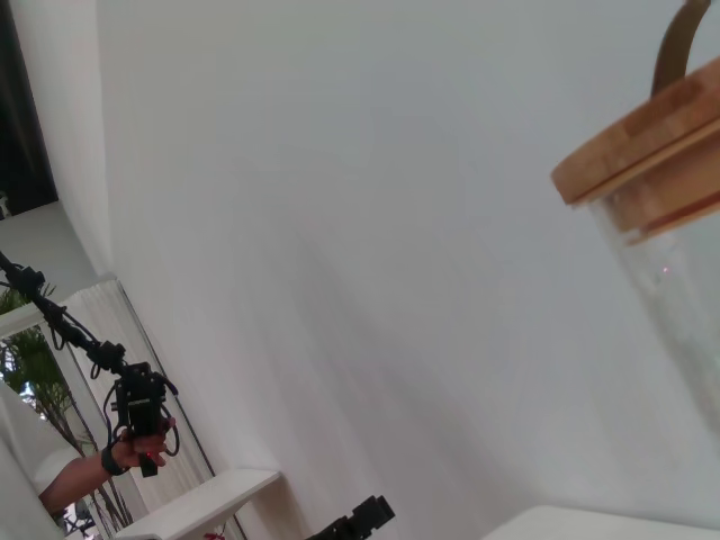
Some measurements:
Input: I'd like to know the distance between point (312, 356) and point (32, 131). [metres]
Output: 3.482 metres.
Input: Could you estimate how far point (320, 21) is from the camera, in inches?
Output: 31.2 inches.
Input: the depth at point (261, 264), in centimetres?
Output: 127.8 centimetres.
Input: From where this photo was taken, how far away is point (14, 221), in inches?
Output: 157.2 inches.
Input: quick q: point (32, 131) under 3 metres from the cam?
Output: No.
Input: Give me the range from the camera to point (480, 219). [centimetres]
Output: 68.8 centimetres.
